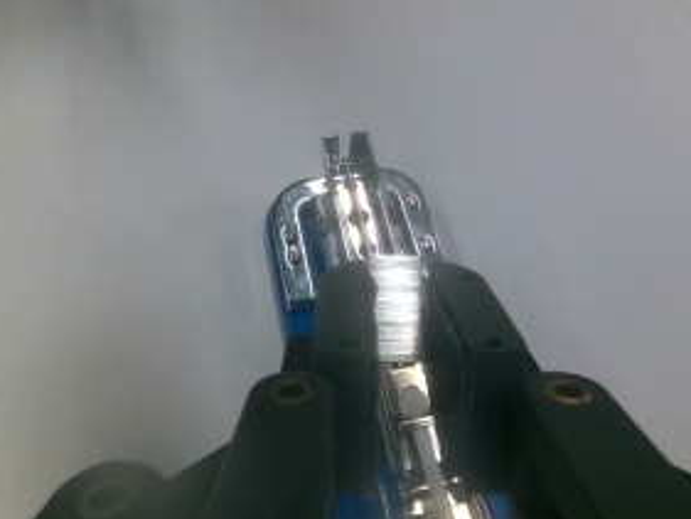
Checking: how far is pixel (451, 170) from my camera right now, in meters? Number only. 0.213
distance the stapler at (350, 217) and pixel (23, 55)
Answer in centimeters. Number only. 17.8
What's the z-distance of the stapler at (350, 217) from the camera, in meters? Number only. 0.169
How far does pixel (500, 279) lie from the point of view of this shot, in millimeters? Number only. 189
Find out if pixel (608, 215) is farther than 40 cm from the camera no
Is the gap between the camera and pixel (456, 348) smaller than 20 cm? yes
